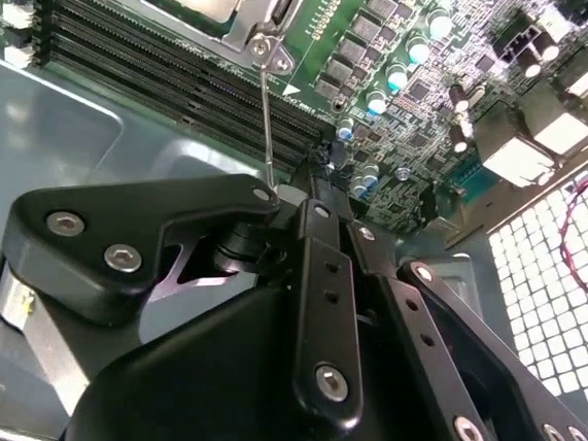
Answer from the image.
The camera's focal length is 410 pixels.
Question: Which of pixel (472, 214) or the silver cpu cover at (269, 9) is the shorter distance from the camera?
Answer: The silver cpu cover at (269, 9) is nearer.

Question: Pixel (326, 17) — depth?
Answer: 16.2 cm or so.

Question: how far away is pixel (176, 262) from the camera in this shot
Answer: I'd say 9.6 cm.

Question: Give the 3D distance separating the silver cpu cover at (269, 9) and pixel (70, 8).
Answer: I'd say 8.7 cm.

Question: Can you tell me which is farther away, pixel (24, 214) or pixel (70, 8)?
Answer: I think pixel (70, 8).

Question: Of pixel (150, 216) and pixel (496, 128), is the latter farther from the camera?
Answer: yes

